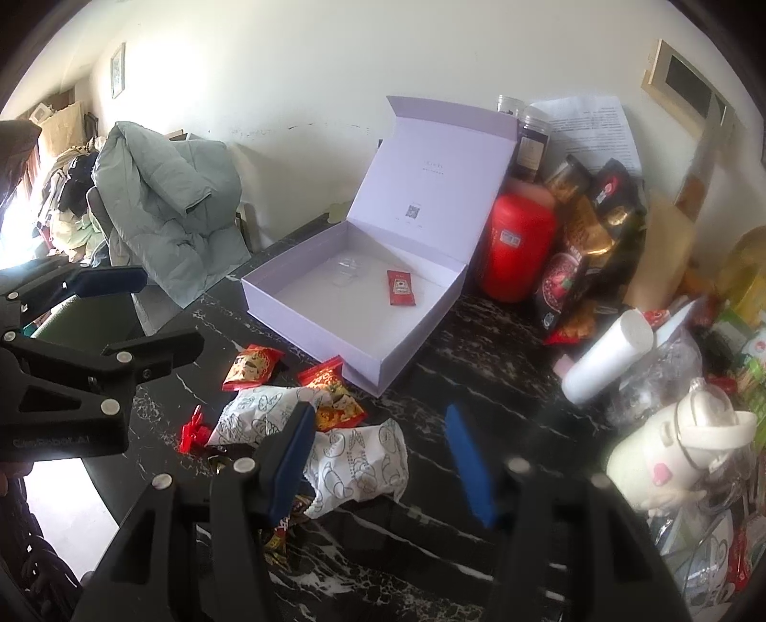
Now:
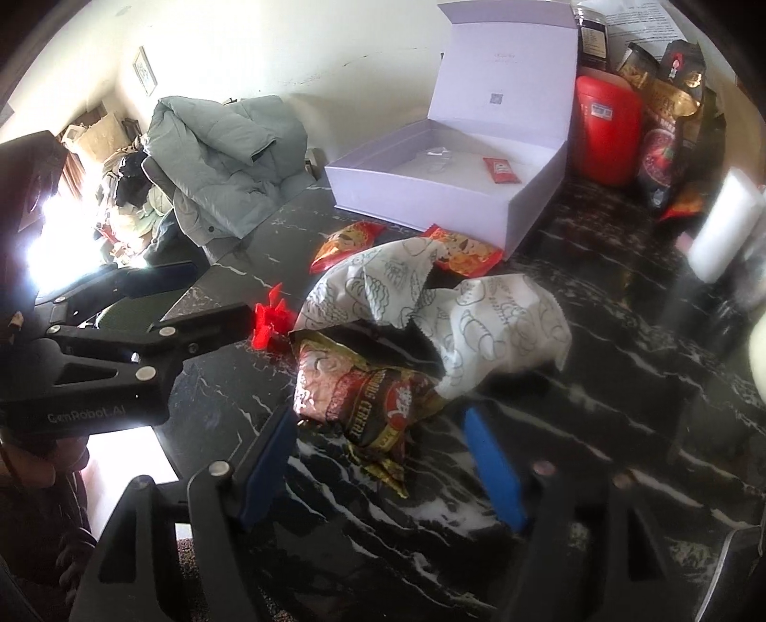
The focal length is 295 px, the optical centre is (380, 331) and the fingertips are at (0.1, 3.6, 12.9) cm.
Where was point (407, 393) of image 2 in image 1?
[287, 514]
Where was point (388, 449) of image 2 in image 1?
[275, 548]
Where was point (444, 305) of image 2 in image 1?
[317, 448]
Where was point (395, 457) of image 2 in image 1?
[280, 552]
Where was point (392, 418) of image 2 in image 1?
[277, 531]
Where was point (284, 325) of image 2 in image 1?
[203, 439]
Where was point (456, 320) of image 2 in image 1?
[322, 467]
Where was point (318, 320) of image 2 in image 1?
[229, 439]
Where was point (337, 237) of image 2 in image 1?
[244, 363]
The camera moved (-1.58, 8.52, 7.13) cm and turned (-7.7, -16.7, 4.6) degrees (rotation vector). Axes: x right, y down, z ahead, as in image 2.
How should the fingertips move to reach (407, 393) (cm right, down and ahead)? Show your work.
Match in image 1: (287, 514)
Lens distortion: too large to triangulate
Depth by eye ~ 14.3 cm
Right of the camera = (x - centre x) * depth / focal length = (407 - 380) * 14.3 / 295 = 1.3 cm
Down from the camera = (y - centre y) * depth / focal length = (393 - 331) * 14.3 / 295 = 3.0 cm
Offset = (right, down, depth) - fingertips = (1.3, 3.0, 14.3) - (0.1, 3.6, 12.9) = (1.2, -0.6, 1.4) cm
Is that point where the fingertips would close? maybe
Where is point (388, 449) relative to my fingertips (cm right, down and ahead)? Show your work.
Match in image 1: (275, 548)
Lens distortion: too large to triangulate
Depth by eye ~ 12.4 cm
Right of the camera ~ 0.3 cm
Down from the camera ~ 5.3 cm
Offset = (right, down, depth) - fingertips = (0.3, 5.3, 12.4) - (0.1, 3.6, 12.9) = (0.2, 1.7, -0.5) cm
Is that point where the fingertips would close? maybe
